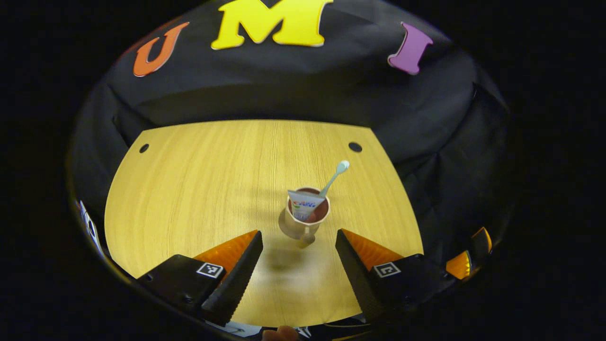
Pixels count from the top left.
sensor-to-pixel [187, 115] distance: 37.9 cm.
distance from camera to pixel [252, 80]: 32.9 cm.
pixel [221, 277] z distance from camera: 5.9 cm.
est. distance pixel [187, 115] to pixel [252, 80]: 27.3 cm.
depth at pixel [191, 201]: 29.3 cm.
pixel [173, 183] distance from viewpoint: 30.5 cm.
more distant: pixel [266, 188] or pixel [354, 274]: Pixel [266, 188].
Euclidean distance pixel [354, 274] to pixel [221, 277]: 9.1 cm.
